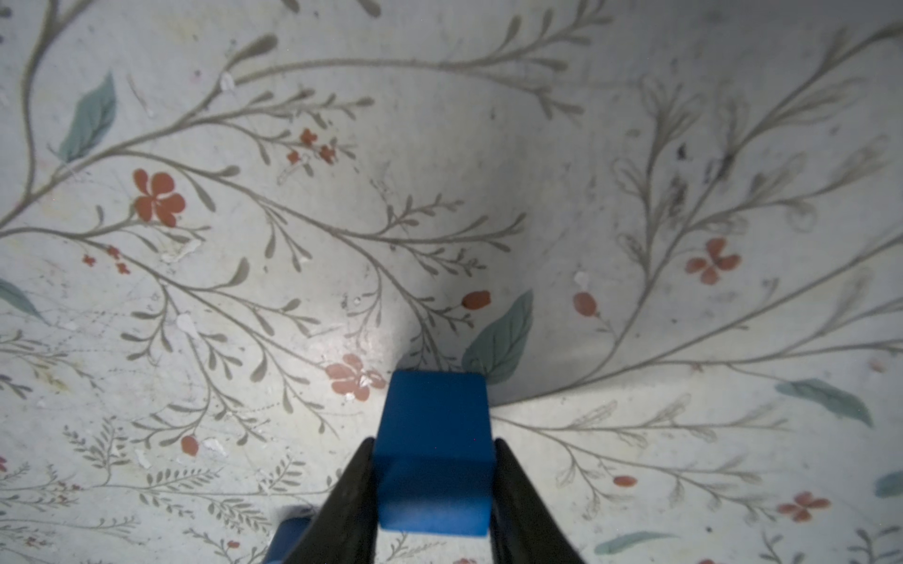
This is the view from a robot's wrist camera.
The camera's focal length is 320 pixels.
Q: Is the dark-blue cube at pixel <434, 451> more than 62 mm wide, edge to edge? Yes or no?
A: no
